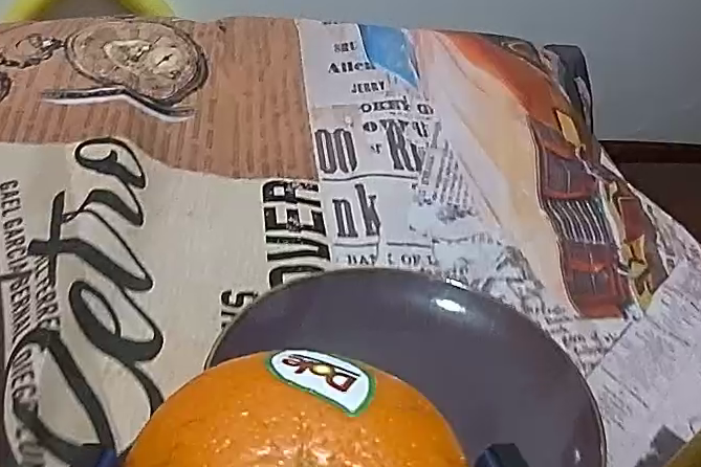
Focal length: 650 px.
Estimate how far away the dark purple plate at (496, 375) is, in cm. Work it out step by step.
Actual span ~ 18.9 cm
Edges: (264, 296), (603, 435)
Apparent span = sqrt((603 - 264)**2 + (435 - 296)**2) = 366 px
Distance = focal length * actual span / apparent span = 650 * 18.9 / 366 = 33.6 cm
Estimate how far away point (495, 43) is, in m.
0.643
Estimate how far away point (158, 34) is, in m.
0.563
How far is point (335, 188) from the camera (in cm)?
47.3
